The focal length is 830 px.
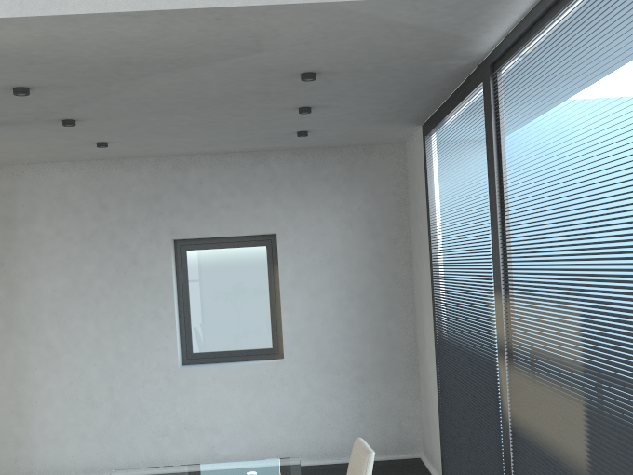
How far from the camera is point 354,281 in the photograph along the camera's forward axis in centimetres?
706

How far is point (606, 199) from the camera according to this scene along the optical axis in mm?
2803

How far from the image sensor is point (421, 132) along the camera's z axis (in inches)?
247

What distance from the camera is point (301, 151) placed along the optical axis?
709 cm

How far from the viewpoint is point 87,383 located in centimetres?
696

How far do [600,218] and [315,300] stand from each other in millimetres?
4346

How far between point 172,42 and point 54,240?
383 centimetres

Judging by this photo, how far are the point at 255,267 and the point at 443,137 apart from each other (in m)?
2.41

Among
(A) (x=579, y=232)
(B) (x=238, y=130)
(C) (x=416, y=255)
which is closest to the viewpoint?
(A) (x=579, y=232)

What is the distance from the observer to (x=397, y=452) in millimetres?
7025

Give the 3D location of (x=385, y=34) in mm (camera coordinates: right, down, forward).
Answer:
(307, -893, 3701)

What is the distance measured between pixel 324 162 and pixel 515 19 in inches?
142

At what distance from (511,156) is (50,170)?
14.5 ft

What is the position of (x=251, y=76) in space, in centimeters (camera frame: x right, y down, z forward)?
(-34, -83, 434)

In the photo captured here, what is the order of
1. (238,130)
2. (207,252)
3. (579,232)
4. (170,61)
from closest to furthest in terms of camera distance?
(579,232) → (170,61) → (238,130) → (207,252)

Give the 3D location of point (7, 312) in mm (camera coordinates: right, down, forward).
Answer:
(-2605, 634, 6954)

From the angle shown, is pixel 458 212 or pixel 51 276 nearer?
pixel 458 212

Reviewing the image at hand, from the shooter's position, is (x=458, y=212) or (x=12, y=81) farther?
(x=458, y=212)

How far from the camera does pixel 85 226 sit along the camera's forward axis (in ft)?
23.0

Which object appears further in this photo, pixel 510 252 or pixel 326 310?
pixel 326 310

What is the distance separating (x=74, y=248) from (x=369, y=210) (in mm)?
2524

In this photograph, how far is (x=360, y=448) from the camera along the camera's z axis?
10.9 feet

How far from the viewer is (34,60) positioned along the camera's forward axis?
3769 mm
